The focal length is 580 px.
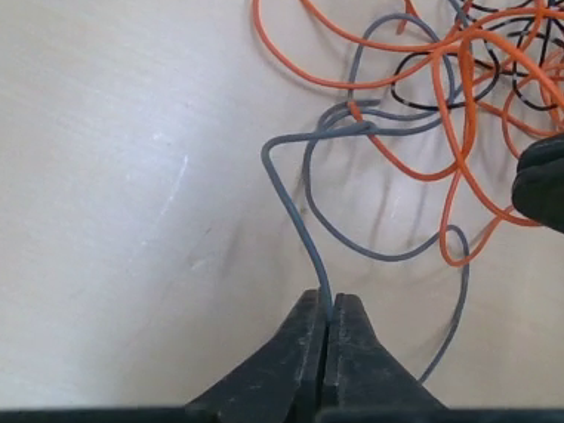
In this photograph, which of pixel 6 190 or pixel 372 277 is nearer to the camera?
pixel 6 190

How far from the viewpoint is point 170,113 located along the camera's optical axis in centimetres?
18.8

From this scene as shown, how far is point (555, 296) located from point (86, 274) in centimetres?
16.5

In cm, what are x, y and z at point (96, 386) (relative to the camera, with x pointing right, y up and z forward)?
(-5.2, -5.0, 17.0)

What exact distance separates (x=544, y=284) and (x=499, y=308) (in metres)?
0.022

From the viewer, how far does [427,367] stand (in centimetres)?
19.3

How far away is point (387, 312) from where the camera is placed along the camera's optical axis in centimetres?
19.3

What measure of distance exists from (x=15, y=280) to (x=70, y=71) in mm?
63

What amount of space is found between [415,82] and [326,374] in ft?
0.482

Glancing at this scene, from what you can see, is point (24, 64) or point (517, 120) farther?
point (517, 120)

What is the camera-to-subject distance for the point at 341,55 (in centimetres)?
20.5

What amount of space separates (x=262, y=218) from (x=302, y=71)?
52mm

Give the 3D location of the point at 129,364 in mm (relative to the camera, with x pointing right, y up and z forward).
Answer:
(-44, -45, 173)

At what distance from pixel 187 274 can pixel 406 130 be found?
91 millimetres

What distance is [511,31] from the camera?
0.727 ft

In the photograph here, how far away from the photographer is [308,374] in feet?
0.296

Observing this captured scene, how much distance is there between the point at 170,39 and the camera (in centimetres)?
19.3

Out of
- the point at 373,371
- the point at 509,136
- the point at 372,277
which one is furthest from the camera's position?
the point at 509,136

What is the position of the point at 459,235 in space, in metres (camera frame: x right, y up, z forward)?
(0.065, -0.009, 0.204)

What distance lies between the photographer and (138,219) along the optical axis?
181 millimetres

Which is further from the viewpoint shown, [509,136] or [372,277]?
[509,136]

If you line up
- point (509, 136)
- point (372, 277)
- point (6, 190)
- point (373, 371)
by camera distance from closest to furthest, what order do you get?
point (373, 371) < point (6, 190) < point (372, 277) < point (509, 136)

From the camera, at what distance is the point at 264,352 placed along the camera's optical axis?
0.101 m
